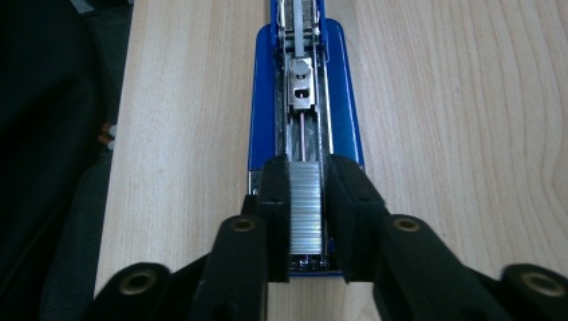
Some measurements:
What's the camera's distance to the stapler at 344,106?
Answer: 14.4 cm.
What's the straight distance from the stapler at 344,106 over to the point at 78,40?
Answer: 24.3 cm.
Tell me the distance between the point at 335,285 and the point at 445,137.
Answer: 9.2 cm.
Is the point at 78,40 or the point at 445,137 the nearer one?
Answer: The point at 445,137.
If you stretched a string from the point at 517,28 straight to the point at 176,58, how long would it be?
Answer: 19.4 cm.
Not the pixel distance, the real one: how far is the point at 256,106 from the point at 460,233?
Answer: 11.6 cm.
